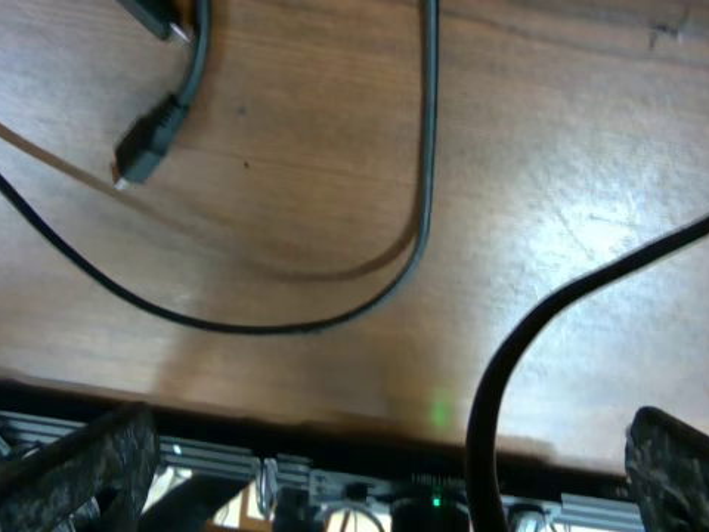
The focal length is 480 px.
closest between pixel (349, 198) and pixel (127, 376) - Pixel (349, 198).
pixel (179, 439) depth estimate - 0.393 meters.
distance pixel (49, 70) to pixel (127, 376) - 0.235 meters.
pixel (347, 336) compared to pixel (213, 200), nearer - Pixel (213, 200).
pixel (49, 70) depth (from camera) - 0.211 meters.
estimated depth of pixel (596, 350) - 0.278 meters.
